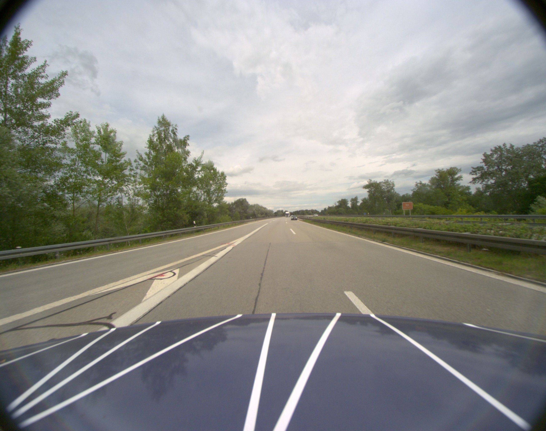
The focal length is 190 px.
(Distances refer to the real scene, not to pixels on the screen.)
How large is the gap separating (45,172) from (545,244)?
18912mm

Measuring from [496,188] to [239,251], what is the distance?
61733 mm

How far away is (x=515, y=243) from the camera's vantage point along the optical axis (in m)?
4.98

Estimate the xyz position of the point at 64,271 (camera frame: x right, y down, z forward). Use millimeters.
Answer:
(-7370, 1897, 6728)

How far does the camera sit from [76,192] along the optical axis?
11958 millimetres

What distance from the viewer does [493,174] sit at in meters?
43.3

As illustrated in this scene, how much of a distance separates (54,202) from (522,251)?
17.7m

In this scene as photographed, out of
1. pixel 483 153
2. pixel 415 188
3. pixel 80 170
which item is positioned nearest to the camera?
pixel 80 170

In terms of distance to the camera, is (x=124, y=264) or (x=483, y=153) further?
(x=483, y=153)

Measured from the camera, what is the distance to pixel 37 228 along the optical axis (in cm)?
976

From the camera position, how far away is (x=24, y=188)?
24.2 feet

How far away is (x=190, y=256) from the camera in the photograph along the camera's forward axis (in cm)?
826

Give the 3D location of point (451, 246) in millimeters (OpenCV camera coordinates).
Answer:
(6606, 1091, 7157)

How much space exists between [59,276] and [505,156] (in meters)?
71.0

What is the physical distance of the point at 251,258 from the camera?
24.5ft

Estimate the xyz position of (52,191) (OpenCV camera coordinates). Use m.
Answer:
(-11.72, -1.38, 10.14)

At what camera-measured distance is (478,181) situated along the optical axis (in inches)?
1925

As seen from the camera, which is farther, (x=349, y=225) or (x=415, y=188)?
(x=415, y=188)

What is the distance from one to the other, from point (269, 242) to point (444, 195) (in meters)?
86.2

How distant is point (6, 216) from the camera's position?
8073 millimetres

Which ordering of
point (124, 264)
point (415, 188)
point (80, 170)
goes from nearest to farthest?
point (124, 264) → point (80, 170) → point (415, 188)

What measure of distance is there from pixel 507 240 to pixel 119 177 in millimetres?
20130
